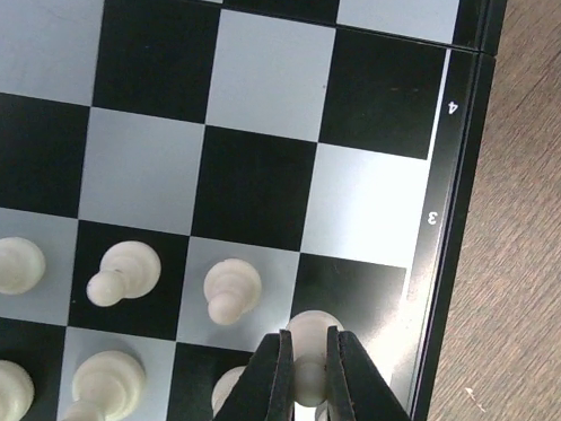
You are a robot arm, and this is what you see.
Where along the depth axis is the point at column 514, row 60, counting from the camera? 13.4 centimetres
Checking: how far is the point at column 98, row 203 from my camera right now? 12.7 centimetres
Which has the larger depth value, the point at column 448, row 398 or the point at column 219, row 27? the point at column 448, row 398
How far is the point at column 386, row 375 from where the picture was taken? 13.2 centimetres
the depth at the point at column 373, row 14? 11.8 centimetres
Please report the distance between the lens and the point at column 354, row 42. 11.9 centimetres
